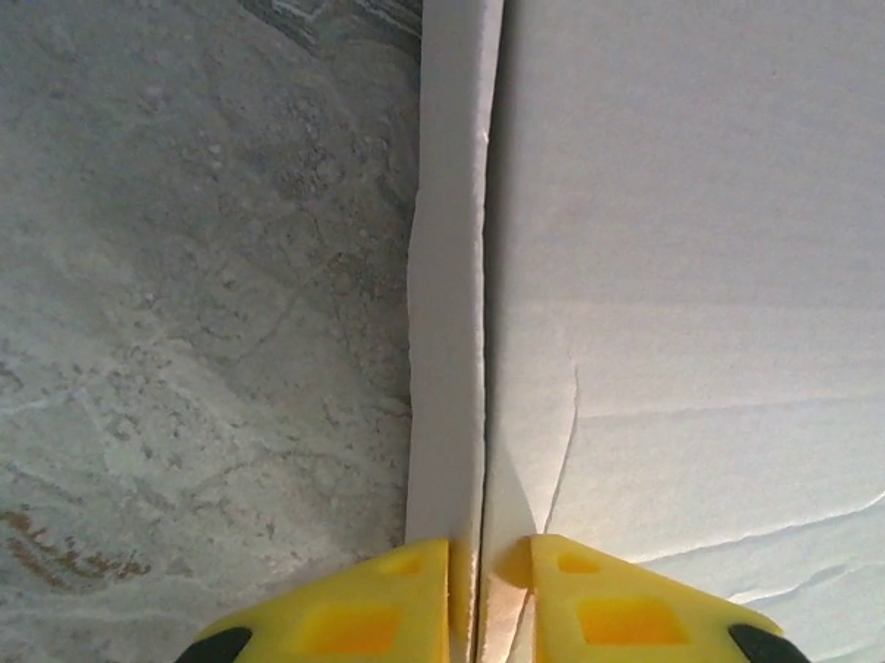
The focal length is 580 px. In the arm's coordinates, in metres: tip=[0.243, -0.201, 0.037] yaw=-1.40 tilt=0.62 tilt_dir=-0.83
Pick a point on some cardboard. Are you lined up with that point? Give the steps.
Cardboard: at (712, 204)
Where the gripper would land if it went straight down: (428, 523)
Error right in the picture ≈ 0.070 m
Error up in the picture ≈ 0.063 m
Picture right, in the arm's axes = (cos(yaw), sin(yaw)) = (cos(-1.40), sin(-1.40)) = (0.170, -0.985)
Picture up, in the arm's axes = (-sin(yaw), cos(yaw)) = (0.985, 0.170)
Move = error right · picture right + error up · picture up = 0.070 · (0.170, -0.985) + 0.063 · (0.985, 0.170) = (0.074, -0.058) m
Goal = tip + move = (0.243, -0.201) + (0.074, -0.058) = (0.317, -0.259) m
Length of the move = √(0.074² + (-0.058)²) = 0.094 m
Lined up (within 0.02 m)? 0.094 ≥ 0.02, so no
